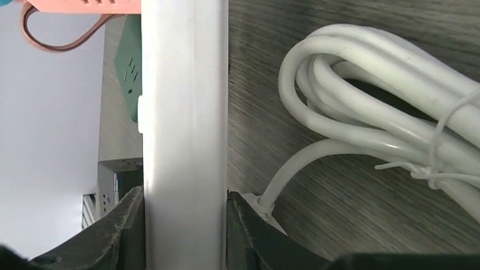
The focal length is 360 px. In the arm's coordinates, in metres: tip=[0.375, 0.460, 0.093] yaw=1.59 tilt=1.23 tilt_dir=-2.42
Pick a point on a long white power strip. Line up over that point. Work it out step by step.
Long white power strip: at (442, 152)
Where the gripper would land: (308, 185)
Error right in the picture ≈ 0.078 m
Error up in the picture ≈ 0.022 m
Picture right, in the arm's axes = (cos(yaw), sin(yaw)) = (cos(1.59), sin(1.59)) = (-0.019, 1.000)
Picture up, in the arm's axes = (-sin(yaw), cos(yaw)) = (-1.000, -0.019)
Move = error right × picture right + error up × picture up = 0.078 × (-0.019, 1.000) + 0.022 × (-1.000, -0.019) = (-0.023, 0.078) m
New position = tip + move = (0.375, 0.460) + (-0.023, 0.078) = (0.352, 0.538) m
Distance to move = √((-0.023)² + 0.078²) = 0.081 m
Lined up before moving (within 0.02 m)? 0.081 ≥ 0.02, so no
